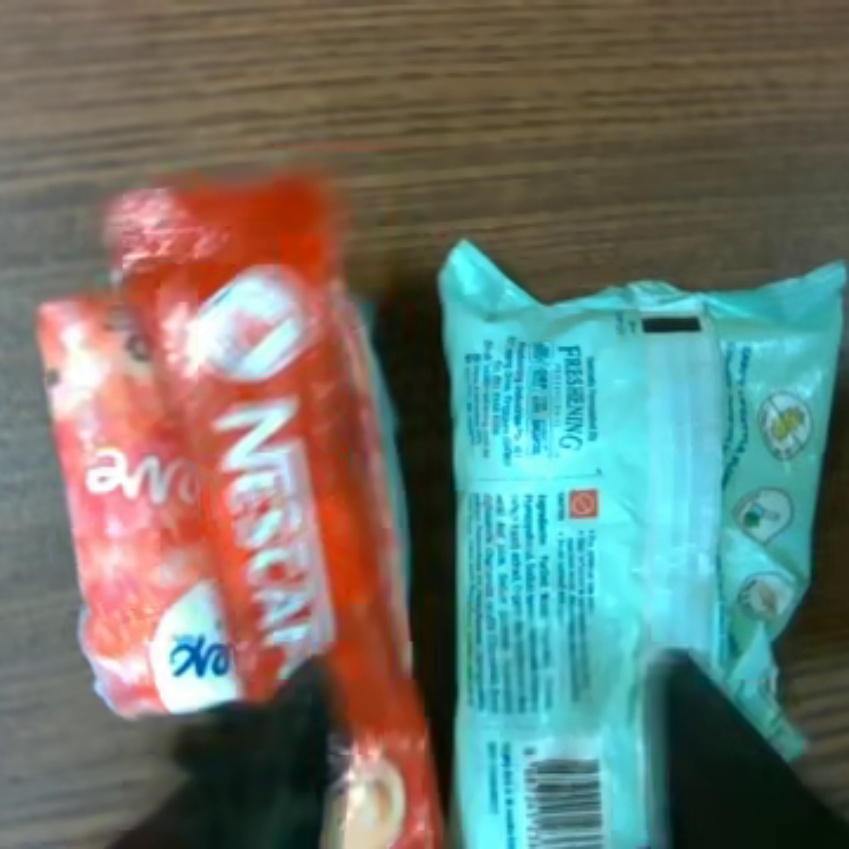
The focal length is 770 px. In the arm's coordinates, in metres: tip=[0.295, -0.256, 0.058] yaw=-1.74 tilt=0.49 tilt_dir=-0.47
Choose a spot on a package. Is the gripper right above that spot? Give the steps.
Package: at (645, 390)
Where the gripper would land: (456, 610)
Offset right in the image ≈ 0.033 m
Offset up in the image ≈ 0.040 m
Image right, in the arm's axes = (cos(yaw), sin(yaw)) = (cos(-1.74), sin(-1.74)) = (-0.168, -0.986)
Image up, in the arm's axes = (-sin(yaw), cos(yaw)) = (0.986, -0.168)
Move = offset right · image right + offset up · image up = 0.033 · (-0.168, -0.986) + 0.040 · (0.986, -0.168) = (0.034, -0.039) m
Target = tip + move = (0.295, -0.256) + (0.034, -0.039) = (0.329, -0.295) m
Distance to move = √(0.034² + (-0.039)²) = 0.052 m
Lined up (within 0.02 m)? 0.052 ≥ 0.02, so no
